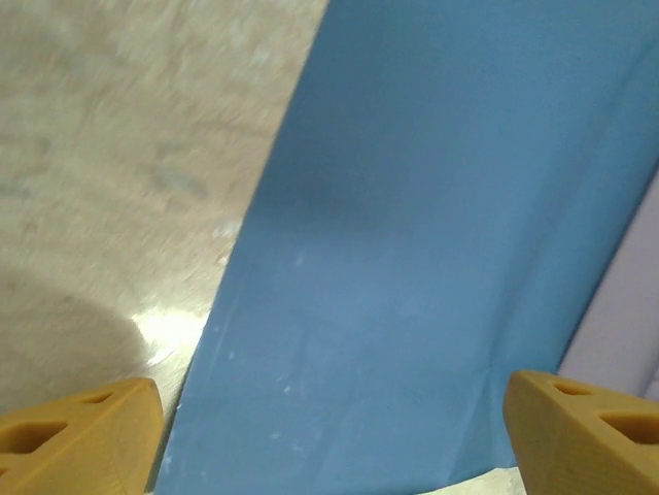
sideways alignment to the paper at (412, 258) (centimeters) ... right by 2.9
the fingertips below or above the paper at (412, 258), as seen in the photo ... below
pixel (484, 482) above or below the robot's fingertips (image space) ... below
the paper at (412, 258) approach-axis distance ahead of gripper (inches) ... 2.1
